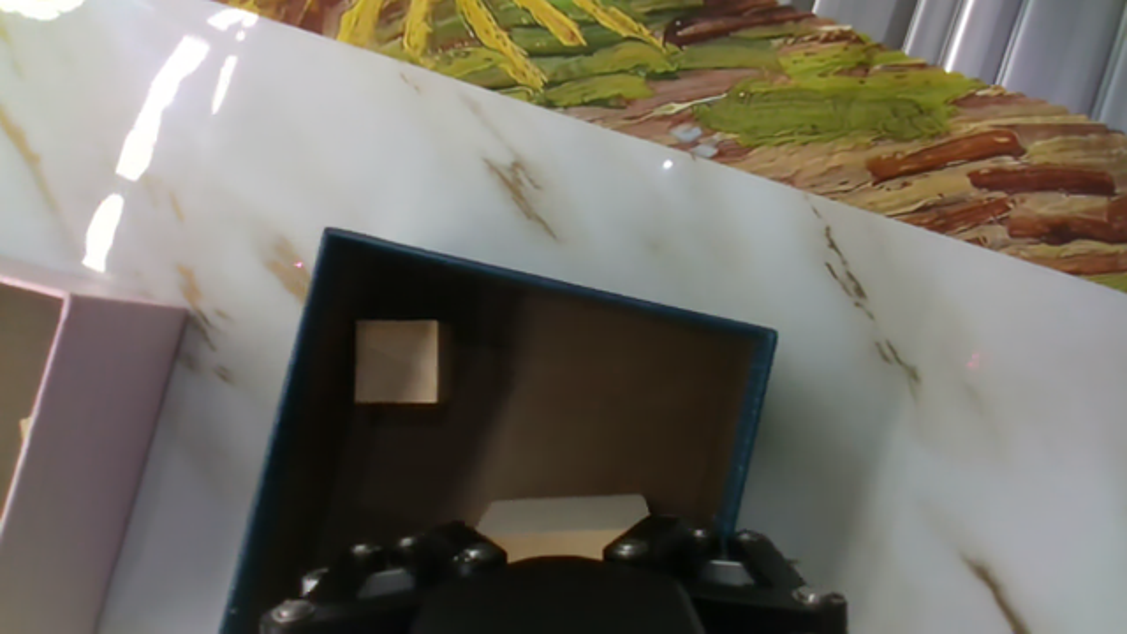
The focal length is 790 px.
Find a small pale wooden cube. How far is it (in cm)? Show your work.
Position in the image: (400, 346)
Edge pixels: (358, 362), (448, 362)
Size in pixels = 448 - 358 = 90 px
Physical size ≈ 3.2 cm
Distance from the camera = focal length × physical size / size in pixels = 790 × 3.2 / 90 = 28.1 cm
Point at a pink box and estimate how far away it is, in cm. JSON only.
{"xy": [88, 337], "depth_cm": 26.6}
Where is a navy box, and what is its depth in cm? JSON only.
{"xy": [608, 384], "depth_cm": 31.3}
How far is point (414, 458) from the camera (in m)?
0.315
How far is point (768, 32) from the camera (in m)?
0.321
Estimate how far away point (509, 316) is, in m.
0.316
